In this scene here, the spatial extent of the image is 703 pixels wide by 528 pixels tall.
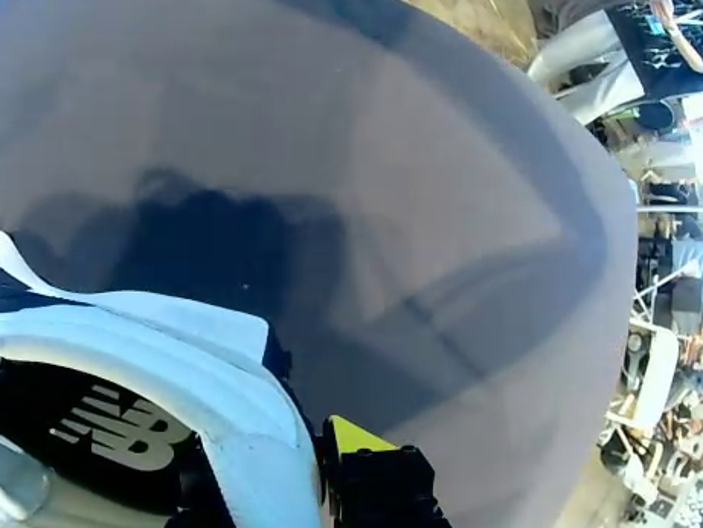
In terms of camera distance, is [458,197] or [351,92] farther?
[458,197]

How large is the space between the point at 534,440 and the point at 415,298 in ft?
0.897

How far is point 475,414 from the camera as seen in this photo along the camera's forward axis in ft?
0.847

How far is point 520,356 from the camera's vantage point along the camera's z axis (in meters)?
0.279

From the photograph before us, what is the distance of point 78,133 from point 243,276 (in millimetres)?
150

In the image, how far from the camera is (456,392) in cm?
24.7

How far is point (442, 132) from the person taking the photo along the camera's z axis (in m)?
0.238

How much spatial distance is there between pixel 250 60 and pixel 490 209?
21.9 centimetres

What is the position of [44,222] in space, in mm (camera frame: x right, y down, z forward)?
(-187, -33, 131)

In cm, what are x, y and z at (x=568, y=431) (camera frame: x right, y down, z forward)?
(32.8, 22.7, 34.5)

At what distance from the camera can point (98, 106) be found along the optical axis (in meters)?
0.143

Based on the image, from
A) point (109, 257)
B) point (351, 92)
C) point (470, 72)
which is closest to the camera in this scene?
point (109, 257)

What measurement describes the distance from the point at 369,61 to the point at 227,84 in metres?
0.108

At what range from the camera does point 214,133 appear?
174mm

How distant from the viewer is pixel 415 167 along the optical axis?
227 mm

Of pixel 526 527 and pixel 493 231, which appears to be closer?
pixel 493 231

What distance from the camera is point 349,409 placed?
0.687ft

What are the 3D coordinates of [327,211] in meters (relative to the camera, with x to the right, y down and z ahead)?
(-0.015, -0.033, 0.202)

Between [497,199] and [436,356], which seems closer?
[436,356]

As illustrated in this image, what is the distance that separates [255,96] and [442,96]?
153 millimetres

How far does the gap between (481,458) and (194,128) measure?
0.376 m

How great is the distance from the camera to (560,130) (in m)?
0.315

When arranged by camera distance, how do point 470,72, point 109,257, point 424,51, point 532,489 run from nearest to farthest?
point 109,257, point 424,51, point 470,72, point 532,489
